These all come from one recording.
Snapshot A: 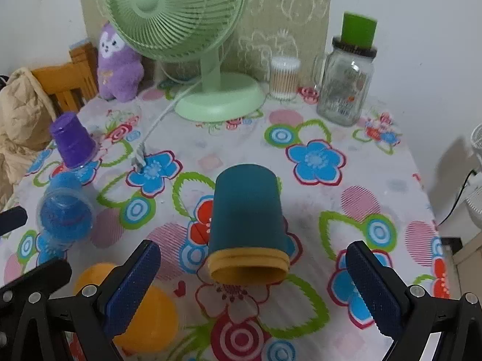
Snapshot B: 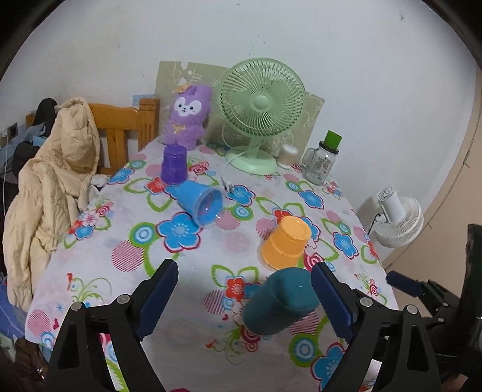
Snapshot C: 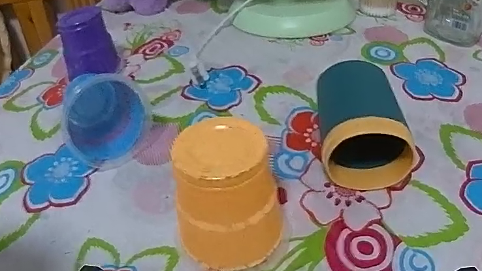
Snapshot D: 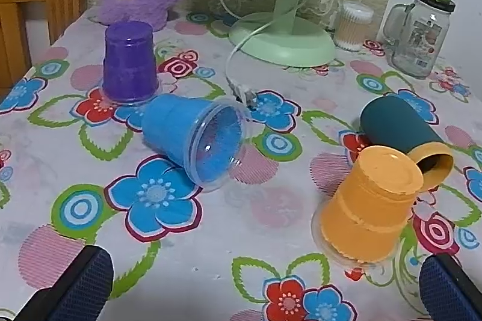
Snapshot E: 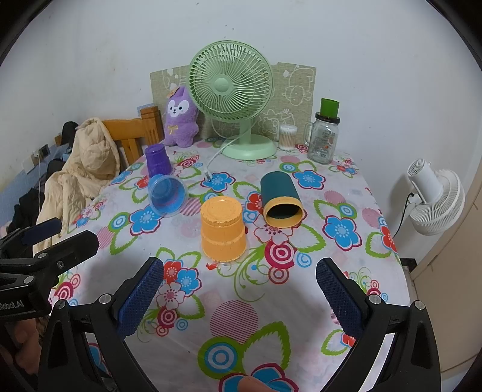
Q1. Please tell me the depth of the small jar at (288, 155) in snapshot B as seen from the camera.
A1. That's 0.603 m.

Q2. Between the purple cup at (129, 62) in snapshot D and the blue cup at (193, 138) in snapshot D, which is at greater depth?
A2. The purple cup is the more distant one.

